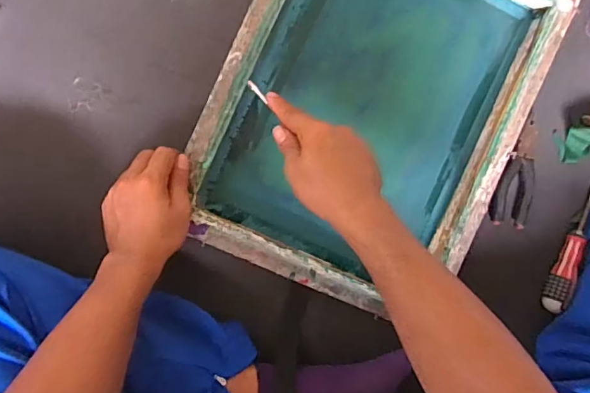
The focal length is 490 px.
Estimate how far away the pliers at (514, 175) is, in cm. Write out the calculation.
Opposite edges: (530, 116), (499, 224)
True size parallel to the image plane: about 14.6 cm
Size in pixels = sqrt((530 - 499)^2 + (224 - 116)^2) = 112 px
Distance from the camera = focal length * true size / size in pixels = 490 * 14.6 / 112 = 63.9 cm
